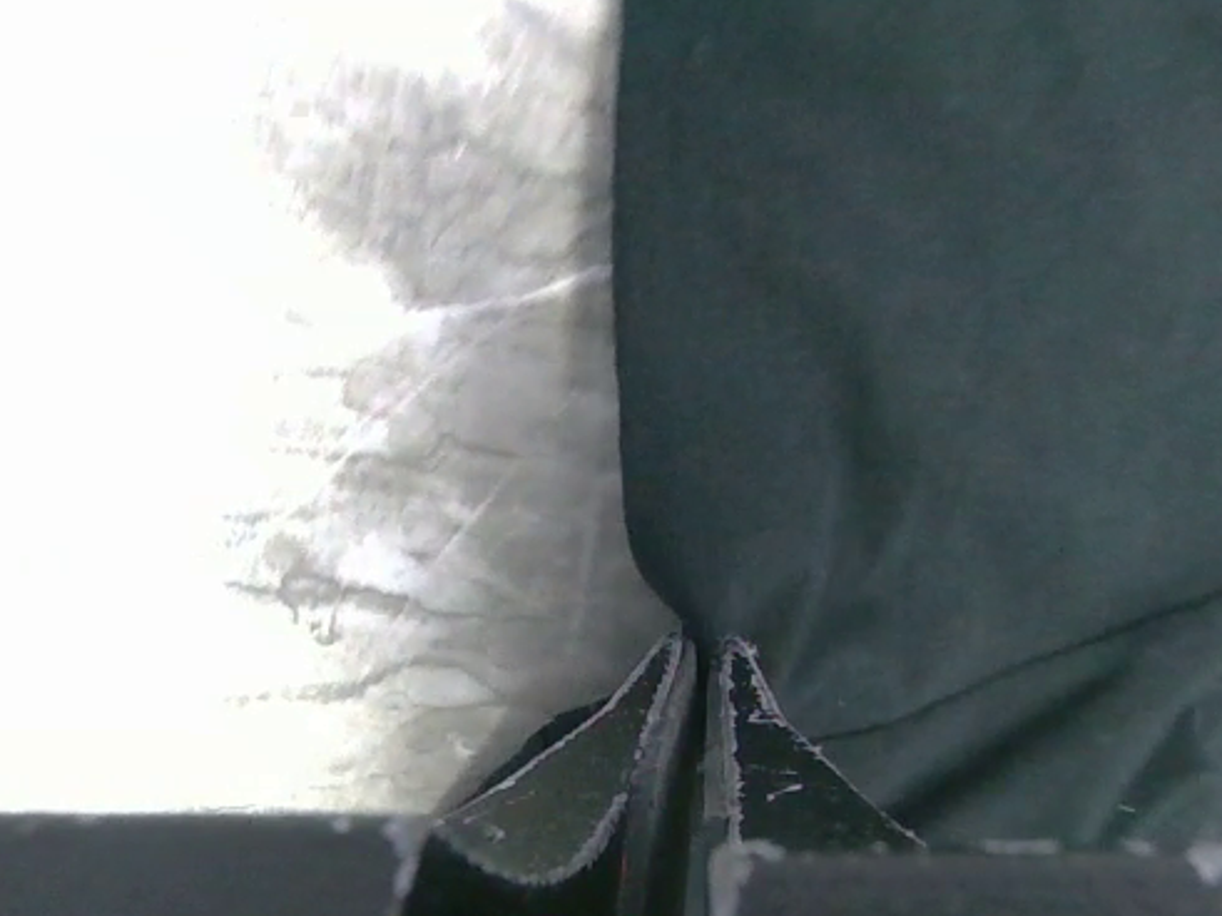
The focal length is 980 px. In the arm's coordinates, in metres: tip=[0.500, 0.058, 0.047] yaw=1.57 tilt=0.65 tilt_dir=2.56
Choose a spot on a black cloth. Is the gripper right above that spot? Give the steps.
Black cloth: at (1041, 262)
Where the gripper would land: (648, 588)
Error right in the image ~ 0.079 m
Error up in the image ~ 0.055 m
Image right, in the arm's axes = (cos(yaw), sin(yaw)) = (cos(1.57), sin(1.57)) = (0.001, 1.000)
Image up, in the arm's axes = (-sin(yaw), cos(yaw)) = (-1.000, 0.001)
Move = error right * image right + error up * image up = 0.079 * (0.001, 1.000) + 0.055 * (-1.000, 0.001) = (-0.055, 0.079) m
Target = tip + move = (0.500, 0.058) + (-0.055, 0.079) = (0.445, 0.137) m
Distance to move = sqrt((-0.055)**2 + 0.079**2) = 0.096 m
Lined up (within 0.02 m)? 0.096 >= 0.02, so no
